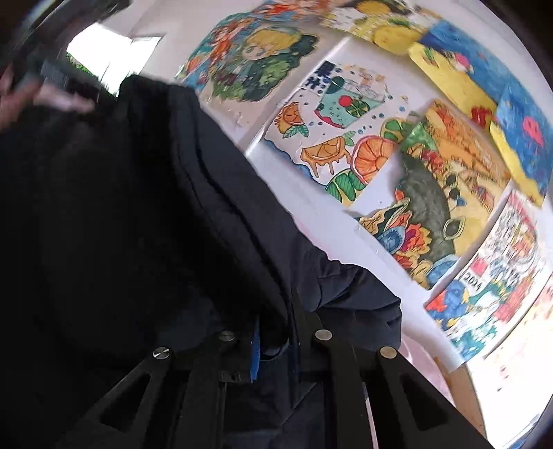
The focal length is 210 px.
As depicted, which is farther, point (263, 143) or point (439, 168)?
point (263, 143)

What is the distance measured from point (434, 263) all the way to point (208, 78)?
2.576ft

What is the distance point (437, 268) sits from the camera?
34.1 cm

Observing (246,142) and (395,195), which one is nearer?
(395,195)

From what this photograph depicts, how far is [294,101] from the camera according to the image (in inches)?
16.15

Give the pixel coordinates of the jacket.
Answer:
(120,224)

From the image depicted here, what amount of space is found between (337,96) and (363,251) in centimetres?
34.4

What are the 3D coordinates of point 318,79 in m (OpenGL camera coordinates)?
(0.103, 0.370, -0.376)

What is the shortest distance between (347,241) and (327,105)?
30.3cm

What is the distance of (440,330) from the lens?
13.28 inches

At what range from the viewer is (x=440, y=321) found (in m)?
0.34

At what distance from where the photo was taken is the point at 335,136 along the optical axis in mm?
392

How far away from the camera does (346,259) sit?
1.417ft

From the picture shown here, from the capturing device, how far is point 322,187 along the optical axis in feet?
1.40

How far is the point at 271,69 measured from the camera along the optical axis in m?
0.41

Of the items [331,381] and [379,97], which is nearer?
[331,381]

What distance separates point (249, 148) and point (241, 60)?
11.68 inches

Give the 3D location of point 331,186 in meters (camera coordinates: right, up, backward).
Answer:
(0.121, 0.111, -0.417)
